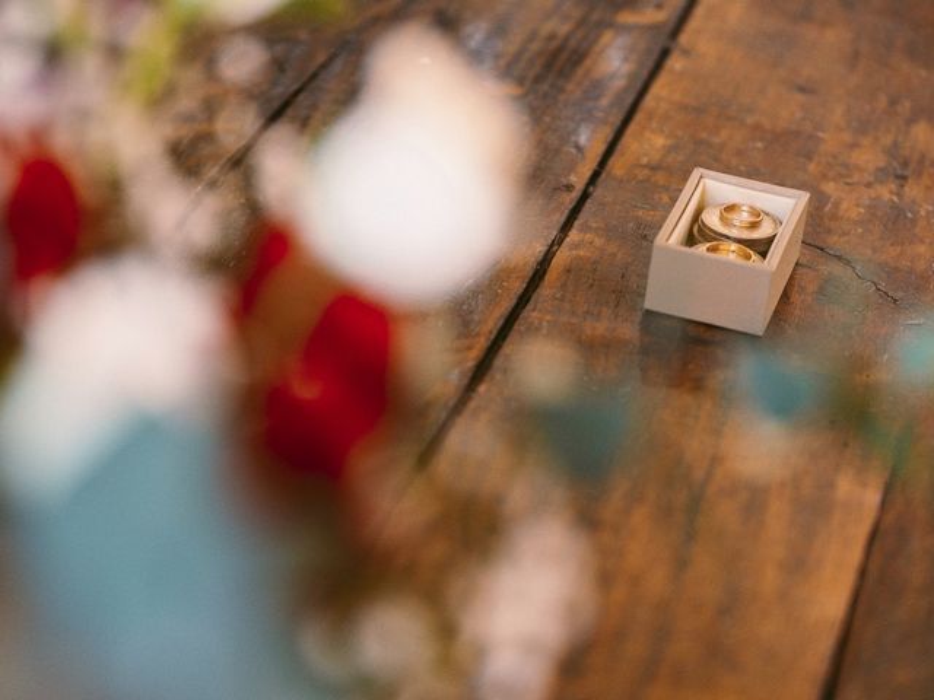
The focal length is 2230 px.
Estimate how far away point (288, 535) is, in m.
0.453
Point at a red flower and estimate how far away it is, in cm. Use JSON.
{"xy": [332, 390], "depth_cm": 48.3}
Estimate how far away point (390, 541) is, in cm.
45.2
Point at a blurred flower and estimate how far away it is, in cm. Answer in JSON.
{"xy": [415, 174], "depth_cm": 57.3}
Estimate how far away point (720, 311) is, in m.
0.511
